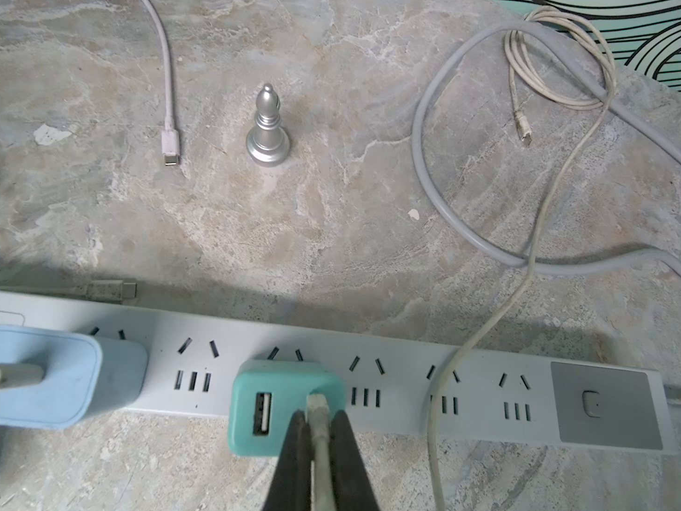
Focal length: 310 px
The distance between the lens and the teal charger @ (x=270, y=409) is 10.3 cm.
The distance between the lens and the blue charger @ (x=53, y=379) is 9.2 cm.
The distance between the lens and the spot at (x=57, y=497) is 14.0 cm.
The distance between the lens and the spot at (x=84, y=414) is 9.4 cm.
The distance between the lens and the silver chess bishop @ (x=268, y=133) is 19.2 cm.
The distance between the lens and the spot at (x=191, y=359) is 14.3 cm.
